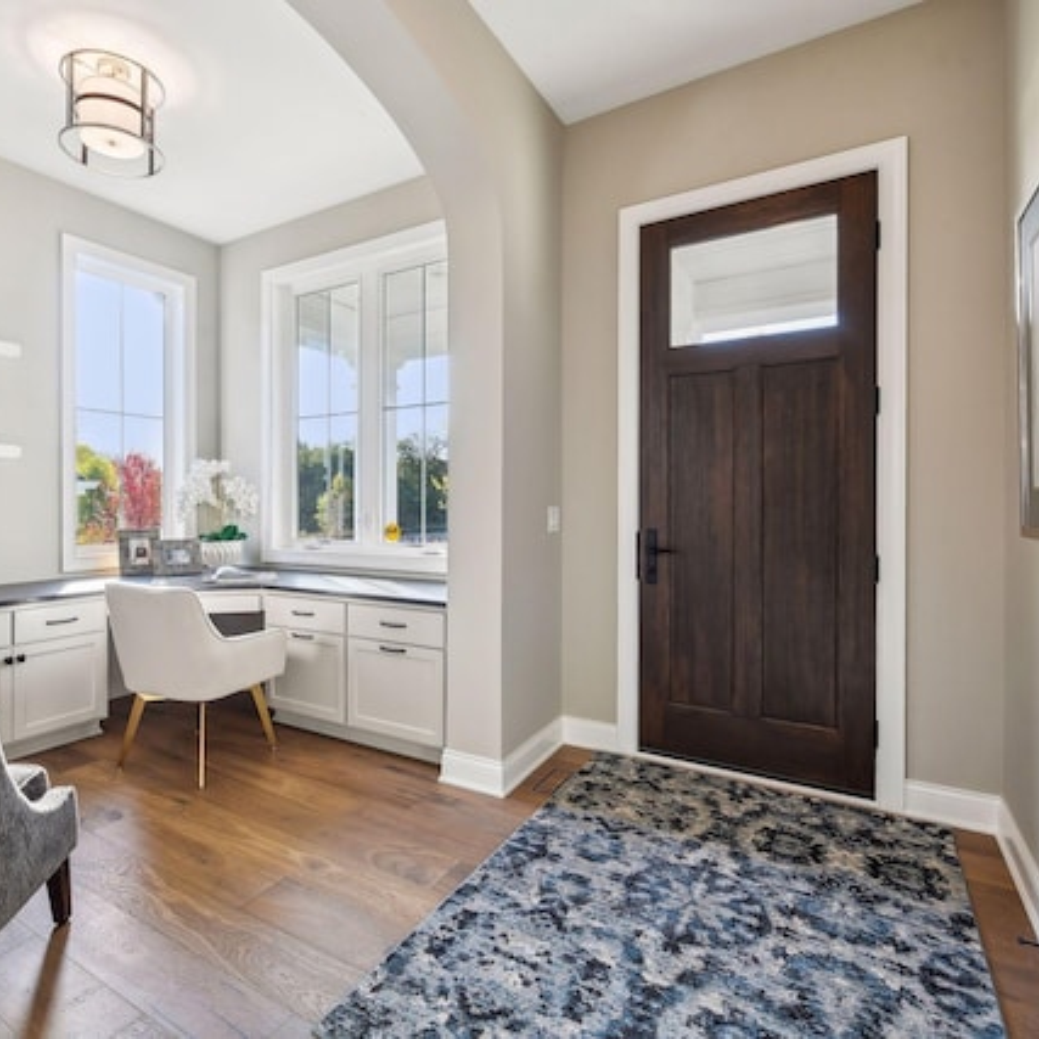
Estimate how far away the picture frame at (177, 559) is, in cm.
398.6
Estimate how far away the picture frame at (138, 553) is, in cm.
389.5
